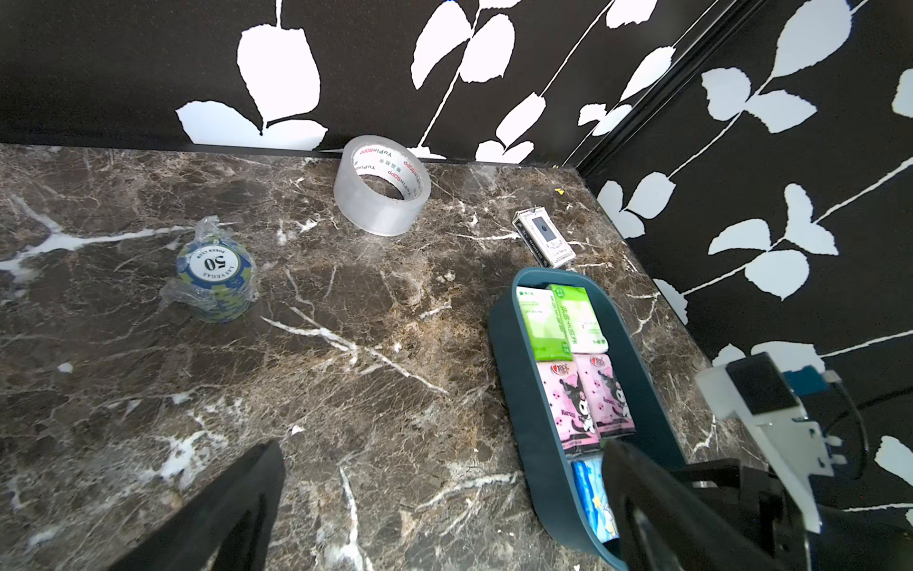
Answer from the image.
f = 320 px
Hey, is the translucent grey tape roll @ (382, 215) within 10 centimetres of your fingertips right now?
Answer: No
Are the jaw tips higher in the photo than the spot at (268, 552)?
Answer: Yes
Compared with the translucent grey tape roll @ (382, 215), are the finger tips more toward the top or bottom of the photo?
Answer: Bottom
